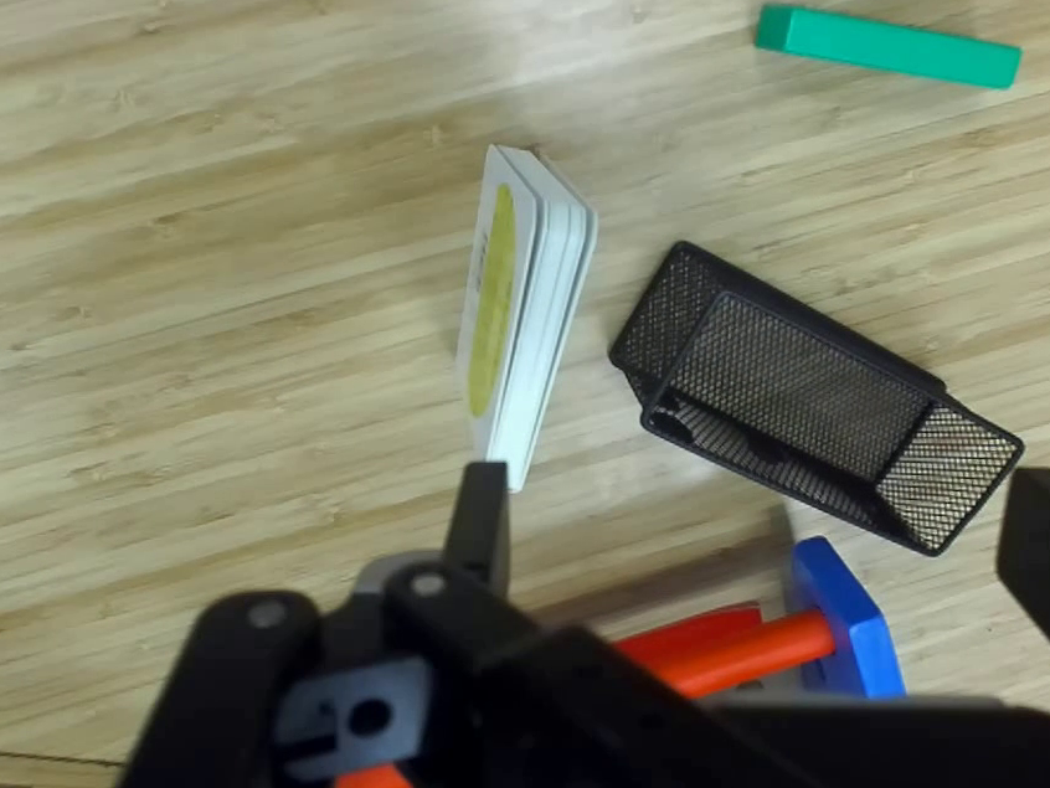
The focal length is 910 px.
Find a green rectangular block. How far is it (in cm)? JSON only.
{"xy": [816, 35], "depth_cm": 31.4}
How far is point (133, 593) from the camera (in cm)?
38.3
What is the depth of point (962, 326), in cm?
40.5
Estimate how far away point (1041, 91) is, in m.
0.368
